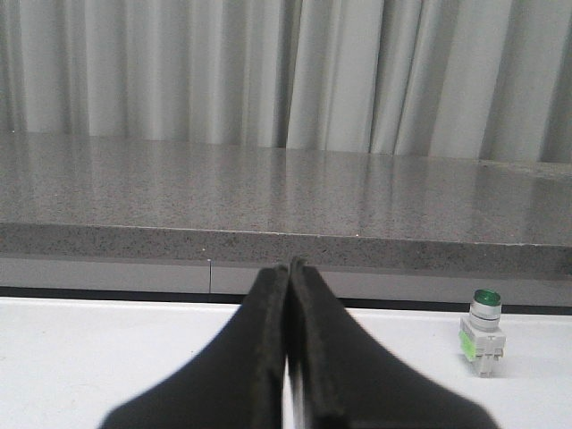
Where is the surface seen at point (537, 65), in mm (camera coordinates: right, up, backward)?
(623, 320, -1098)

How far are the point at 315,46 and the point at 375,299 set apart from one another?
70.3 cm

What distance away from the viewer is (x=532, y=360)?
1.522 ft

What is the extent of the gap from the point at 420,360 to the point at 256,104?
78.4cm

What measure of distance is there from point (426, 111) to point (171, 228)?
82.6 centimetres

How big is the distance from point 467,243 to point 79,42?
0.979 metres

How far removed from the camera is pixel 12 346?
1.445ft

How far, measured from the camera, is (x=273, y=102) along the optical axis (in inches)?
42.37

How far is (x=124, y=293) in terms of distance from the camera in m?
0.548

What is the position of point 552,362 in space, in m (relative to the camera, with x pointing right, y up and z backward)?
(0.278, -0.176, -0.462)

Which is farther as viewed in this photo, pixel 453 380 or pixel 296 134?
pixel 296 134

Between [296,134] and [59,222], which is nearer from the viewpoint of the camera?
[59,222]

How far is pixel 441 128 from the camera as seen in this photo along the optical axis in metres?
1.156

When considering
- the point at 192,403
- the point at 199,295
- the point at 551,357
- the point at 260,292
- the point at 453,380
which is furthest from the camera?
the point at 199,295

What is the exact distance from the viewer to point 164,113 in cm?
108.7

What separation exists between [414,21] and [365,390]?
1103mm

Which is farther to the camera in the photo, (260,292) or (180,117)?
(180,117)

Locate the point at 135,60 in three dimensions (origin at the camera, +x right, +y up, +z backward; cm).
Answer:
(-36.8, 32.7, -107.3)

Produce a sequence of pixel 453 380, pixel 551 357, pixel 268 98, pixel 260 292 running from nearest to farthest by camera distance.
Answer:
pixel 260 292 < pixel 453 380 < pixel 551 357 < pixel 268 98

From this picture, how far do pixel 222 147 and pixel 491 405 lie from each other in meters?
0.825

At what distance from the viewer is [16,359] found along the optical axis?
1.383 feet

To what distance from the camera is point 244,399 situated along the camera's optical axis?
6.3 centimetres

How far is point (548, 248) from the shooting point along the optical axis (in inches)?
20.82
